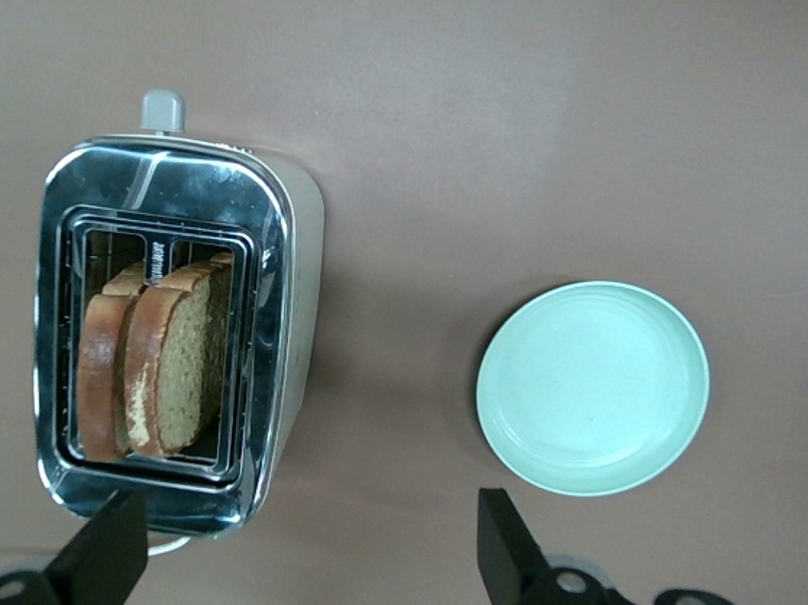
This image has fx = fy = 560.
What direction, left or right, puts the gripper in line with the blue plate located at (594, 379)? right
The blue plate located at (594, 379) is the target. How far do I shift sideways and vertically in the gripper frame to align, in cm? right: 23.0, down: 5.2
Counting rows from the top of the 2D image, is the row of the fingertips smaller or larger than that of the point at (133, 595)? smaller
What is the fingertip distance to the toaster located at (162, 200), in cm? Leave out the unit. 20.8
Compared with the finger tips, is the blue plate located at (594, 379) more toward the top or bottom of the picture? top
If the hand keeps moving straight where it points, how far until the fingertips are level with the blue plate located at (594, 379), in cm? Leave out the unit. 33.4
